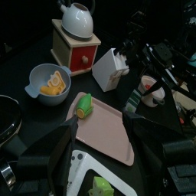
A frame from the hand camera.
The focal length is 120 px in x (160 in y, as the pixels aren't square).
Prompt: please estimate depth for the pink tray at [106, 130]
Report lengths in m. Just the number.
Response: 0.425

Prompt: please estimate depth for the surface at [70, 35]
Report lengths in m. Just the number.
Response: 0.470

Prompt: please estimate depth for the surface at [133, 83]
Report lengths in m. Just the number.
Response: 0.662

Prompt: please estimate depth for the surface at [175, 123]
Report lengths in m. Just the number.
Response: 0.576

